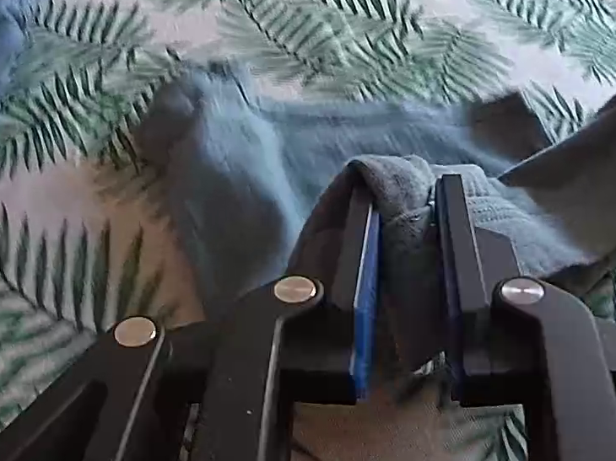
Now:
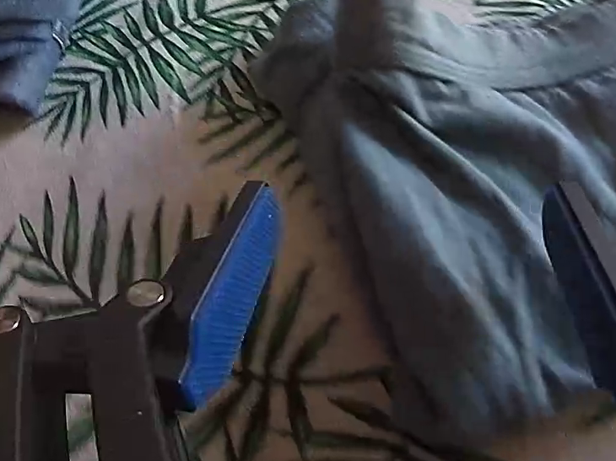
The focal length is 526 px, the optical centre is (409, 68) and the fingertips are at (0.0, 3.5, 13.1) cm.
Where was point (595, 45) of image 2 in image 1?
[394, 119]
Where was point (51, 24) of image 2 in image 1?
out of view
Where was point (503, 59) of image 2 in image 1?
[318, 131]
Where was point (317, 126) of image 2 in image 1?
[176, 177]
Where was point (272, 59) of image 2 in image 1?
[147, 126]
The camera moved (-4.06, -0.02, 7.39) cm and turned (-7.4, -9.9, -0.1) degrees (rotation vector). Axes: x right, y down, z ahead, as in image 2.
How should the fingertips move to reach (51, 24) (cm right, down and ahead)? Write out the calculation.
Match in image 1: out of view, so can't triangulate
Depth ~ 16.7 cm
Right of the camera ~ -13.7 cm
Down from the camera ~ -1.7 cm
From the fingertips = (right, down, depth) - fingertips = (-13.7, -1.7, 16.7) - (0.0, 3.5, 13.1) = (-13.7, -5.2, 3.6) cm
Would closing now pinch that exact spot? no
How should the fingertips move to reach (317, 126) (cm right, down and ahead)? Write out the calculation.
Match in image 1: (176, 177)
Lens distortion: too large to triangulate
Depth ~ 16.8 cm
Right of the camera = (x - centre x) * depth / focal length = (317 - 409) * 16.8 / 526 = -2.9 cm
Down from the camera = (y - centre y) * depth / focal length = (126 - 68) * 16.8 / 526 = 1.9 cm
From the fingertips = (right, down, depth) - fingertips = (-2.9, 1.9, 16.8) - (0.0, 3.5, 13.1) = (-2.9, -1.6, 3.7) cm
Would closing now pinch that exact spot? no
